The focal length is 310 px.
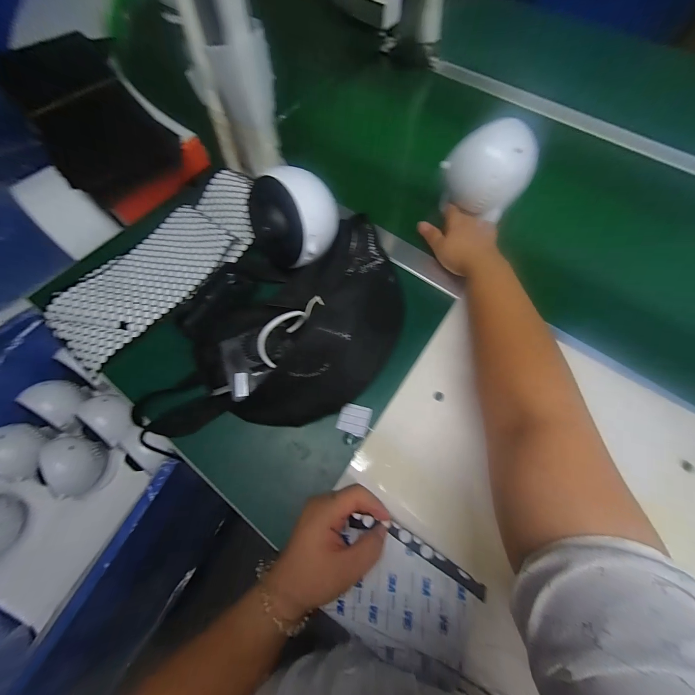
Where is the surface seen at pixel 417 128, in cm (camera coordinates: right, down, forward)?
(16.8, -52.9, 73.9)

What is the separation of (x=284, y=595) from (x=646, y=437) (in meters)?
0.404

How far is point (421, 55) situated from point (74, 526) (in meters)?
1.163

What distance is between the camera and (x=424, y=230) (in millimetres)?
420

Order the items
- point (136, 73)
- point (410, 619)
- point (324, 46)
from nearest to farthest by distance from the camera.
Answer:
1. point (410, 619)
2. point (136, 73)
3. point (324, 46)

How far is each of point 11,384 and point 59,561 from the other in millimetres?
349

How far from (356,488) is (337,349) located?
0.464 ft

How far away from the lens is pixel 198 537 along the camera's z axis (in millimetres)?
638

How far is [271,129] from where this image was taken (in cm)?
41.6

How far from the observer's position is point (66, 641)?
1.402 feet

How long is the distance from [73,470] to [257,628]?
1.791 ft

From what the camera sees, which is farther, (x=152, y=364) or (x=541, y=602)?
(x=152, y=364)

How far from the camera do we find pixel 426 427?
335mm

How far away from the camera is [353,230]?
14.05 inches

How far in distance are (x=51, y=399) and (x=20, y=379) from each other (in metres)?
0.072

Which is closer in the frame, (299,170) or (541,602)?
(541,602)

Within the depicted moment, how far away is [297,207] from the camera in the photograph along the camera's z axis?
0.312 meters

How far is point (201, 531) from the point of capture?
64.5 cm

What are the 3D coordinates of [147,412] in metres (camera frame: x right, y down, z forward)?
(-0.217, 0.071, 0.332)

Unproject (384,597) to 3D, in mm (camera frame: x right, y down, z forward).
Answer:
(30, 205, 251)

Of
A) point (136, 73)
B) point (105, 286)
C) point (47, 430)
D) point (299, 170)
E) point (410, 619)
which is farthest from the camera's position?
point (136, 73)

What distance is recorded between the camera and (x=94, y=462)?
59.4cm

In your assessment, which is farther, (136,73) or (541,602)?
(136,73)
